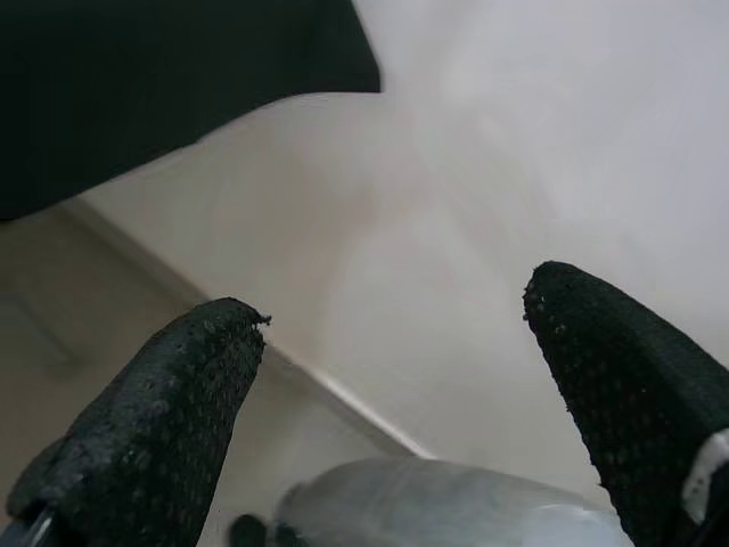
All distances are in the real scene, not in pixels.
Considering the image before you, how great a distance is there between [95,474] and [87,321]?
2.851ft

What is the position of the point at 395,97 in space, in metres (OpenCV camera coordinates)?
(0.028, -0.185, 0.488)

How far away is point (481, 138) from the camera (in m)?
0.469

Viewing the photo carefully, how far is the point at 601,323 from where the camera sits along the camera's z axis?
0.077m

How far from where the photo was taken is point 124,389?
2.49 inches

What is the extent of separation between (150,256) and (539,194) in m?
0.716

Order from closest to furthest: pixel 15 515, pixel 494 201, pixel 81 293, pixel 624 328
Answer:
1. pixel 15 515
2. pixel 624 328
3. pixel 494 201
4. pixel 81 293

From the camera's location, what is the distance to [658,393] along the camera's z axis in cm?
6.3

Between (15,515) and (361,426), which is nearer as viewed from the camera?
(15,515)

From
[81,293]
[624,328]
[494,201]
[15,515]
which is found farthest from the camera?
[81,293]

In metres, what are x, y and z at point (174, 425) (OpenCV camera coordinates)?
(-0.027, 0.021, 0.064)

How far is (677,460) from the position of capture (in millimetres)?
60

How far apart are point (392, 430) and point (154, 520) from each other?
820 mm

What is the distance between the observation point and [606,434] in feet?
0.240

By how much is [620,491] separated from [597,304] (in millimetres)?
30

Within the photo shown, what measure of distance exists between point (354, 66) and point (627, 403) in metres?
0.446

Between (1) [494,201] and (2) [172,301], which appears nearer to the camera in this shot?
(1) [494,201]

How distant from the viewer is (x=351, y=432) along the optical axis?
85.7 cm

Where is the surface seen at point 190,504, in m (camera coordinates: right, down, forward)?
(-0.027, 0.035, 0.069)

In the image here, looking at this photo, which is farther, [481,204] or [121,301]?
[121,301]

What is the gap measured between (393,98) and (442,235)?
16.3cm

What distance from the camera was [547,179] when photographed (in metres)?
0.459

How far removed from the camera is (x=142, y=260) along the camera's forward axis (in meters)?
0.865
